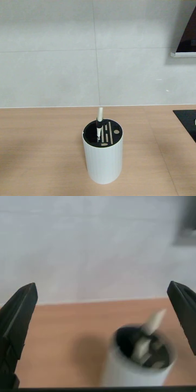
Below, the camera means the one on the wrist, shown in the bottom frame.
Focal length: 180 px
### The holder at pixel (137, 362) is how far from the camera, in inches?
15.0 in

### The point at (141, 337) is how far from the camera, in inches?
16.8 in

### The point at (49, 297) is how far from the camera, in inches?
31.5 in

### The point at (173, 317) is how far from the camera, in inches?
33.8 in

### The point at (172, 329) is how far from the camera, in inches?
31.1 in

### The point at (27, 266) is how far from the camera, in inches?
27.4 in

